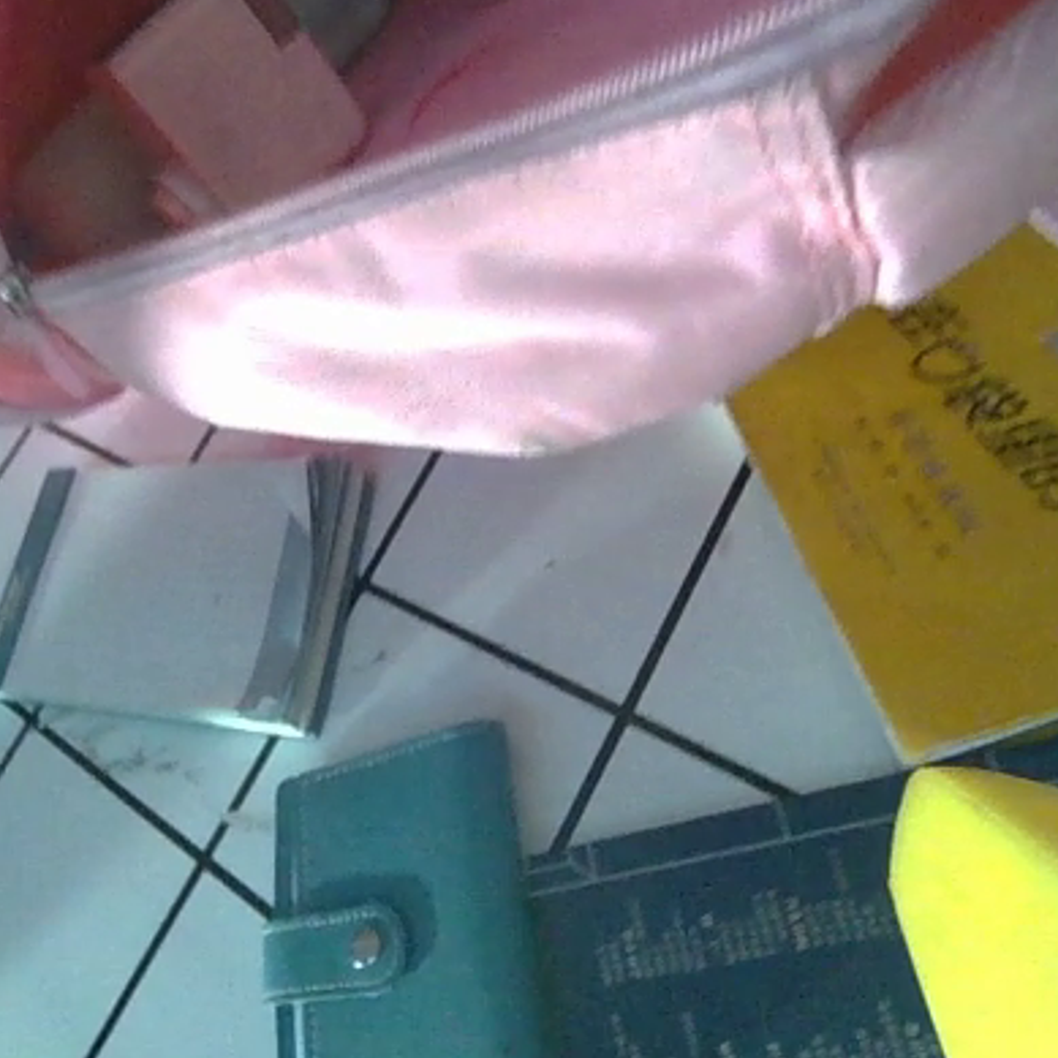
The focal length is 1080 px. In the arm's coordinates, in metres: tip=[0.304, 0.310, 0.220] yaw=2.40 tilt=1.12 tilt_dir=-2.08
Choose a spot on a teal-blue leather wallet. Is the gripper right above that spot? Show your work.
Teal-blue leather wallet: pixel (401, 953)
Going straight down, the gripper lands at: (799, 1030)
Offset right in the picture: about -0.095 m
Offset up in the picture: about 0.023 m
Picture right, in the arm's axes = (cos(yaw), sin(yaw)) = (cos(2.40), sin(2.40)) = (-0.737, 0.675)
Picture up, in the arm's axes = (-sin(yaw), cos(yaw)) = (-0.675, -0.737)
Move = offset right * picture right + offset up * picture up = -0.095 * (-0.737, 0.675) + 0.023 * (-0.675, -0.737) = (0.054, -0.081) m
Target = tip + move = (0.304, 0.310) + (0.054, -0.081) = (0.358, 0.229) m
Length of the move = sqrt(0.054^2 + (-0.081)^2) = 0.097 m
Lined up (within 0.02 m)? 0.097 >= 0.02, so no
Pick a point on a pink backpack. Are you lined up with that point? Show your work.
Pink backpack: pixel (836, 28)
Going straight down, the gripper lands at: (799, 1030)
Offset right in the picture: about 0.057 m
Offset up in the picture: about 0.098 m
Picture right, in the arm's axes = (cos(yaw), sin(yaw)) = (cos(2.40), sin(2.40)) = (-0.737, 0.675)
Picture up, in the arm's axes = (-sin(yaw), cos(yaw)) = (-0.675, -0.737)
Move = offset right * picture right + offset up * picture up = 0.057 * (-0.737, 0.675) + 0.098 * (-0.675, -0.737) = (-0.108, -0.034) m
Target = tip + move = (0.304, 0.310) + (-0.108, -0.034) = (0.196, 0.276) m
Length of the move = sqrt((-0.108)^2 + (-0.034)^2) = 0.113 m
Lined up (within 0.02 m)? 0.113 >= 0.02, so no
